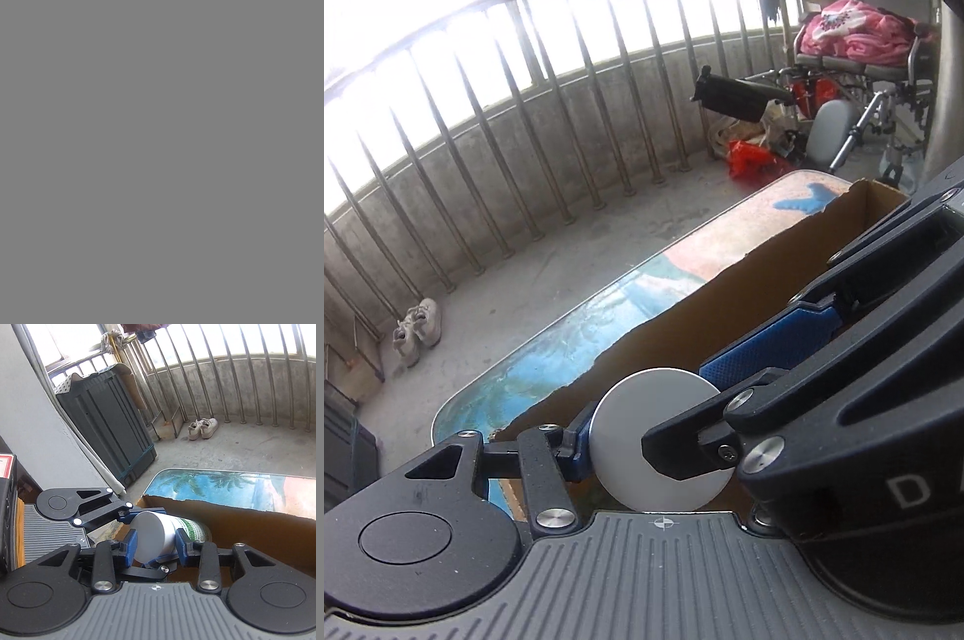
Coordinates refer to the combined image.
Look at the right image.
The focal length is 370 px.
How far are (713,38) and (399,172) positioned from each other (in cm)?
136.5

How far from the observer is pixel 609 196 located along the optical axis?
149.9cm

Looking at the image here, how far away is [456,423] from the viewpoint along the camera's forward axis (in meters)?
0.32

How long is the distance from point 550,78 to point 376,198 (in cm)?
78.7

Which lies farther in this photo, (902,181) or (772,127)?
(772,127)

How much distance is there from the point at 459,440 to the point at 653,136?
1.56m

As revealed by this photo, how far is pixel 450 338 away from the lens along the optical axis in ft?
3.85

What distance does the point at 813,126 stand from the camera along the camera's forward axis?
33.06 inches

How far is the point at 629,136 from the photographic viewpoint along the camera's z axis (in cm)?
138.9

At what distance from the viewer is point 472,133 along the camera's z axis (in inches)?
44.36

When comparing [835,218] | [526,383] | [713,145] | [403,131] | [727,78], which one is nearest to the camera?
[835,218]

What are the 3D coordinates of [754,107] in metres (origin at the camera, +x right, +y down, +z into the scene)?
(0.300, -0.595, 0.875)

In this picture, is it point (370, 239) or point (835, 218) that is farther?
point (370, 239)

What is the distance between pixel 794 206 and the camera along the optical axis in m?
0.41

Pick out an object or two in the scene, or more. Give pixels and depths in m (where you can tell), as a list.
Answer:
- wheelchair [861,74]: 0.777 m
- box [714,300]: 0.196 m
- lid [623,437]

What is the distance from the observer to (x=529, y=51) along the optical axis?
1021mm

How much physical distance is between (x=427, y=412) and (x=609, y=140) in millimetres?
1204

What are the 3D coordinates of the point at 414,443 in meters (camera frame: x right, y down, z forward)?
(-0.684, 0.359, 0.897)
